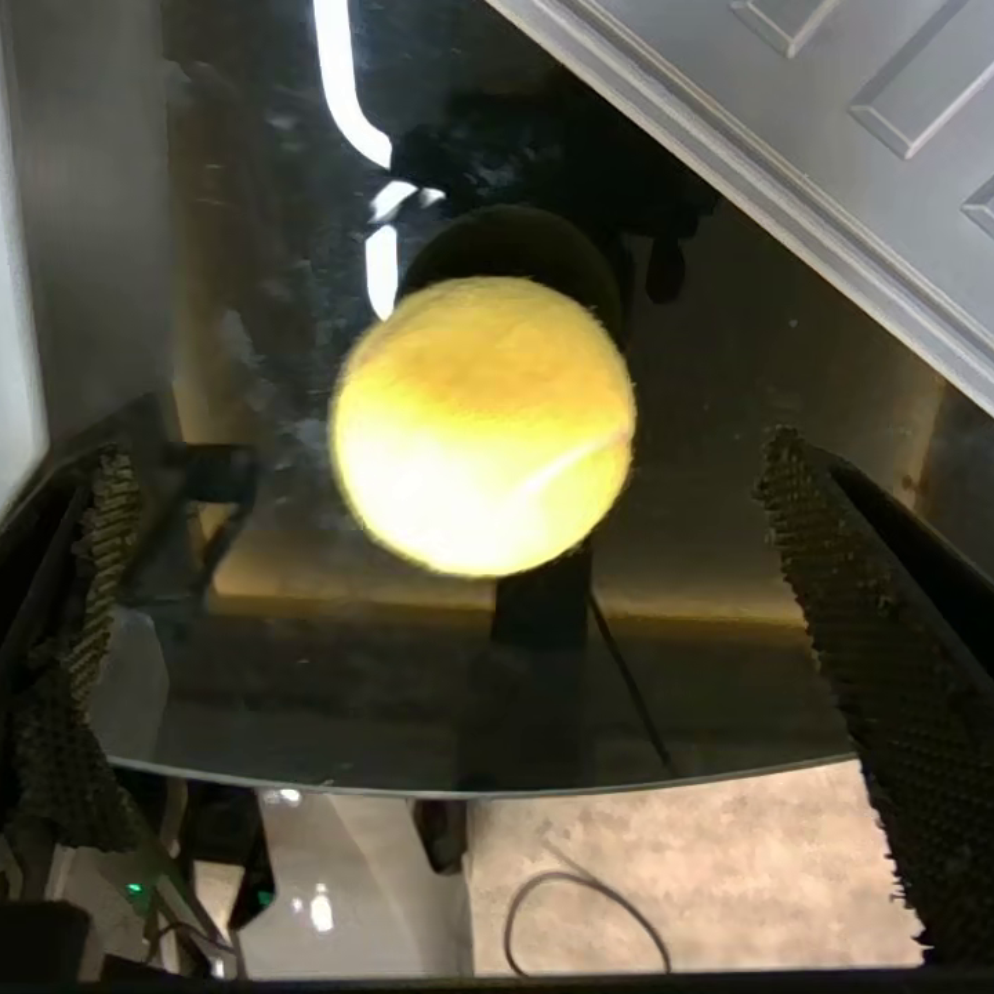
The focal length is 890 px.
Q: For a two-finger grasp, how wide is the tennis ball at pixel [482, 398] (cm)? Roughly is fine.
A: 6 cm
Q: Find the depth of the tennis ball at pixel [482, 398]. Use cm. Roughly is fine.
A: 17 cm
